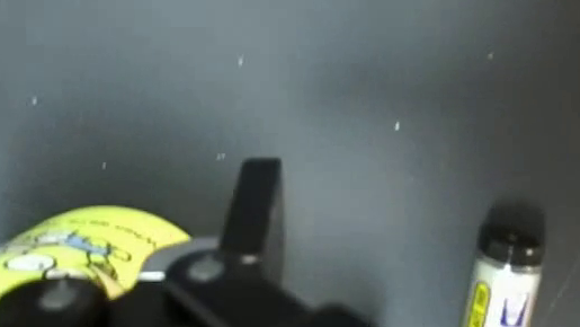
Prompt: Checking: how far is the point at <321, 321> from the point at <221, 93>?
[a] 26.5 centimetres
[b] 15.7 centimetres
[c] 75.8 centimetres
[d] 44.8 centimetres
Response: [b] 15.7 centimetres

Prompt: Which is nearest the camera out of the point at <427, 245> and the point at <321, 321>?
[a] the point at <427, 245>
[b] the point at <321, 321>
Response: [b] the point at <321, 321>

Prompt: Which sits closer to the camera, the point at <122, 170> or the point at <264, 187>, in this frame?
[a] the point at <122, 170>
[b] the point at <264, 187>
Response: [b] the point at <264, 187>

